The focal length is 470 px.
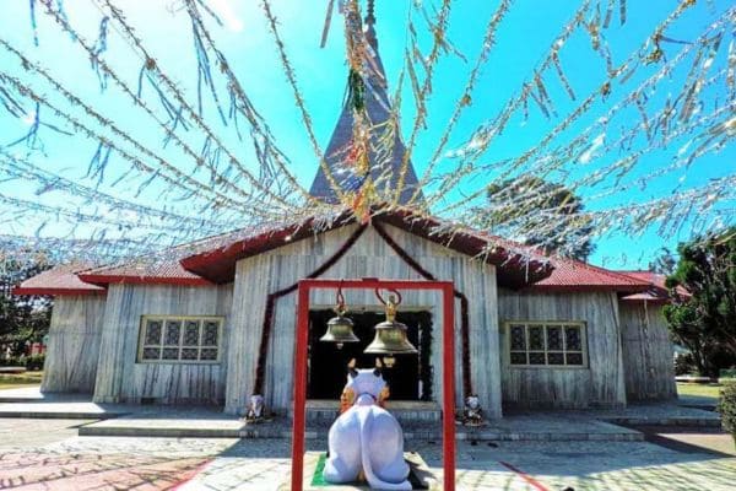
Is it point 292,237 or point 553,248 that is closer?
point 553,248

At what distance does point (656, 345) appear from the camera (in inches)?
538

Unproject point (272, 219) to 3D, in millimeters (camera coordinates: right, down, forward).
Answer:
(-1182, -328, 5828)

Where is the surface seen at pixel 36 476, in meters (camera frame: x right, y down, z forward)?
(-3.88, 2.70, 5.48)

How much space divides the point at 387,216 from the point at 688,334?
21.2ft

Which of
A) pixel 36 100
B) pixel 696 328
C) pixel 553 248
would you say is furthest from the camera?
pixel 696 328

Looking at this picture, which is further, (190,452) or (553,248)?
(190,452)

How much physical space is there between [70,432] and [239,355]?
3203 mm

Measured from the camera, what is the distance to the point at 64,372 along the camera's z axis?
1355 centimetres

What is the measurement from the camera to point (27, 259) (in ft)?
21.6

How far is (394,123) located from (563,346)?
10509mm

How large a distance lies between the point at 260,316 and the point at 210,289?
316 centimetres

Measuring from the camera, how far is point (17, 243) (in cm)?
605

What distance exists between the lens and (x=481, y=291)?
1012cm

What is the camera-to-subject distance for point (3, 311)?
77.9 feet

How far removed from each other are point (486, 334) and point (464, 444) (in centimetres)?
265

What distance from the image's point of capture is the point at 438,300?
10.0 m

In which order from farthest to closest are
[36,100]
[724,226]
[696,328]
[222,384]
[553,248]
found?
[222,384]
[696,328]
[553,248]
[724,226]
[36,100]

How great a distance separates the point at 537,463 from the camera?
6.47 m

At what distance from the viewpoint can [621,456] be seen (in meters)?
7.02

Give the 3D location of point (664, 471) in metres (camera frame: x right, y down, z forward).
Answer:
(3.85, 2.94, 6.09)

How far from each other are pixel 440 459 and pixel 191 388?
7508mm

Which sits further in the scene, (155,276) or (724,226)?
(155,276)
